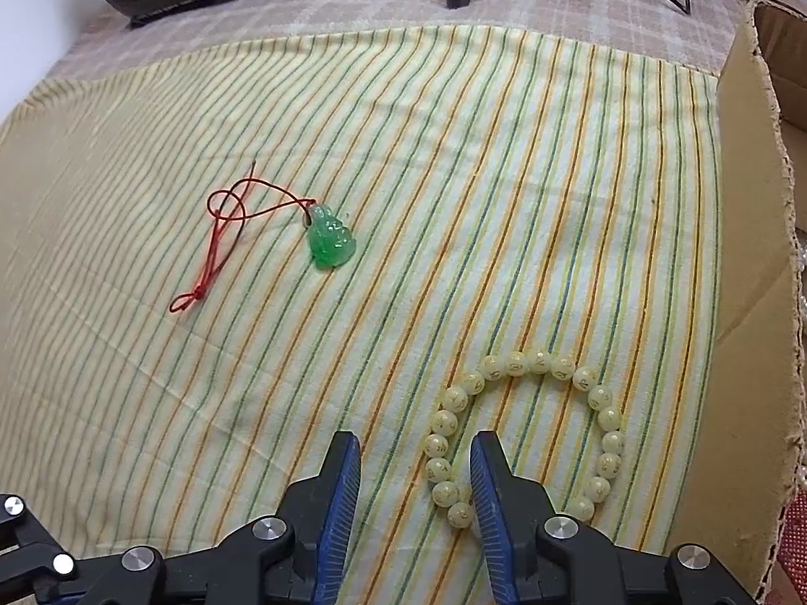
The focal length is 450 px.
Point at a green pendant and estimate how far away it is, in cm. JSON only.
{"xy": [329, 240], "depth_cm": 16.3}
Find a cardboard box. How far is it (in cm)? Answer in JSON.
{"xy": [745, 282], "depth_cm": 10.3}
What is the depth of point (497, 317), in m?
0.143
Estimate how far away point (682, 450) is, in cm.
11.8
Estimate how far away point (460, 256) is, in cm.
15.4
